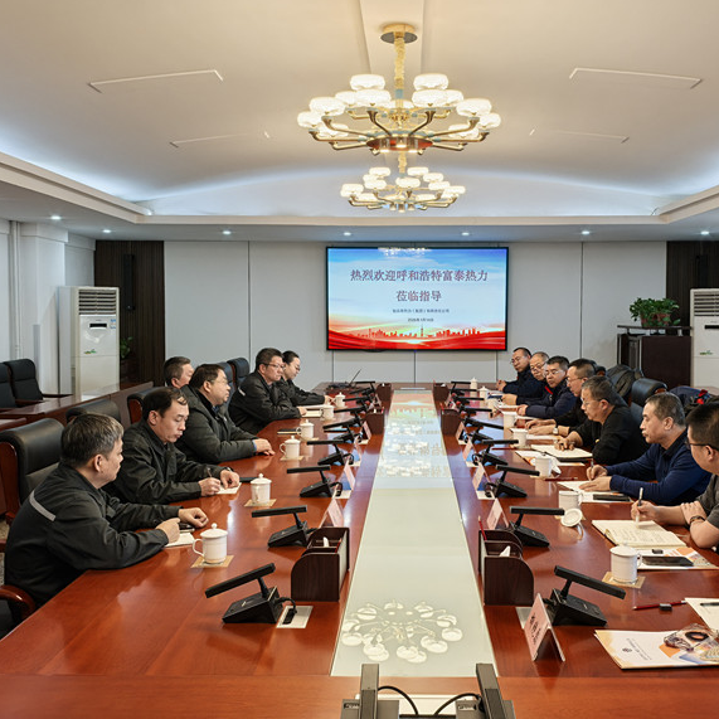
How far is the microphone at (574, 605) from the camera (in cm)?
222.8
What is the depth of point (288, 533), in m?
2.77
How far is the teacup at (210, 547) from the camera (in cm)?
271.4
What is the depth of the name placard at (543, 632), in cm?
202.5
